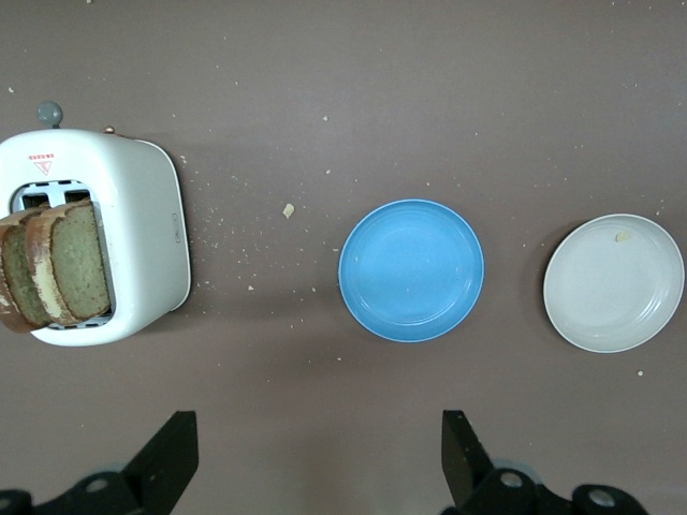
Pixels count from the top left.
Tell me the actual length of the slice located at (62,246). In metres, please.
0.104 metres.
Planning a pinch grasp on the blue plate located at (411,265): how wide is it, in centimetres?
19.9 centimetres.
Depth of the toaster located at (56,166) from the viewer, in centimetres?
39.9 centimetres.
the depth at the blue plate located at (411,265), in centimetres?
58.1 centimetres.
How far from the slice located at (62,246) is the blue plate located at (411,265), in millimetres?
404 millimetres.
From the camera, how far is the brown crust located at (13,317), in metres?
0.354 metres.
